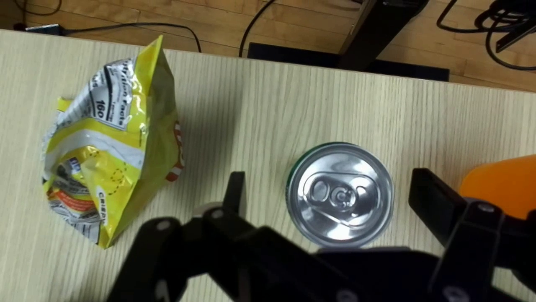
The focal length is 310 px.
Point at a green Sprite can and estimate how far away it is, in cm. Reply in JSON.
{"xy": [341, 197], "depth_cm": 15.4}
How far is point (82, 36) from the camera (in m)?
1.05
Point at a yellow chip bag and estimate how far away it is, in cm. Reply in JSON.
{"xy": [113, 151], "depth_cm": 18.9}
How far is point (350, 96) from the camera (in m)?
0.27
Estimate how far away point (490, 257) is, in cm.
8.6
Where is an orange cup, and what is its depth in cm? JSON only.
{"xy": [506, 180], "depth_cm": 19.8}
